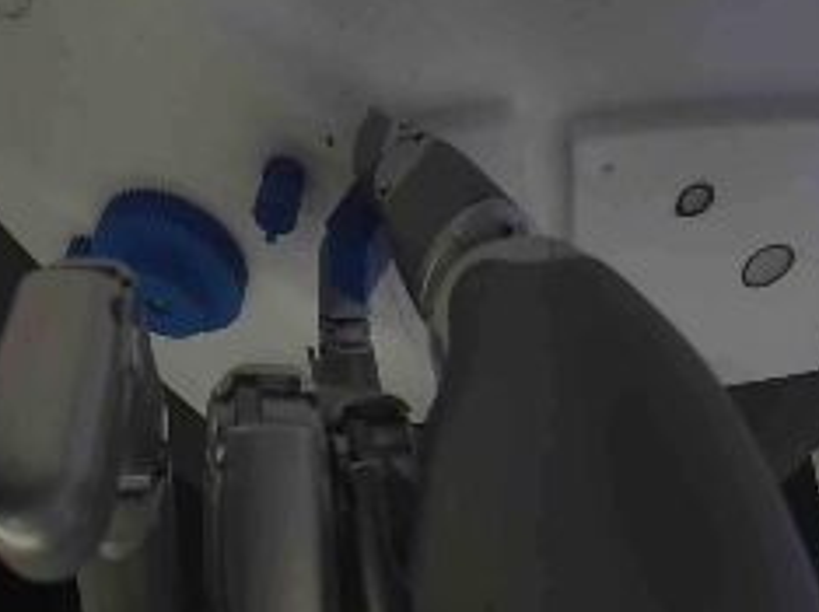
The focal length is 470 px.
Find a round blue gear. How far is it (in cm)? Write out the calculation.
Position in the image: (190, 274)
Edge pixels: (117, 196), (226, 324)
Apparent size = √((226 - 117)² + (324 - 196)²) = 168 px
Actual size ≈ 5.7 cm
Depth = focal length × actual size / apparent size = 470 × 5.7 / 168 = 15.9 cm
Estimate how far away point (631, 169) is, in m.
0.128
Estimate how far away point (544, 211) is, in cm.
14.9
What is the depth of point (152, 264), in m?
0.145
